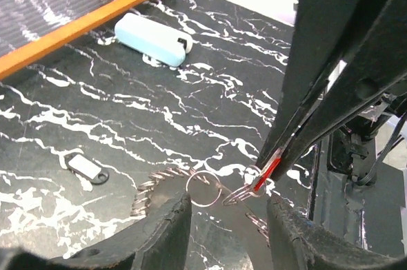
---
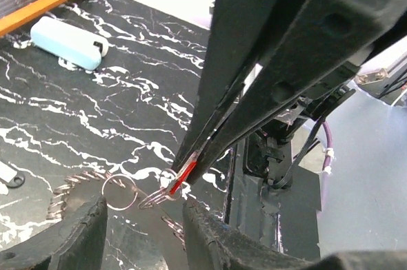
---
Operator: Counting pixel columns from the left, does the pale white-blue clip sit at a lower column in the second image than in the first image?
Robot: yes
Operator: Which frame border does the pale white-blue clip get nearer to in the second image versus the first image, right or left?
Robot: left
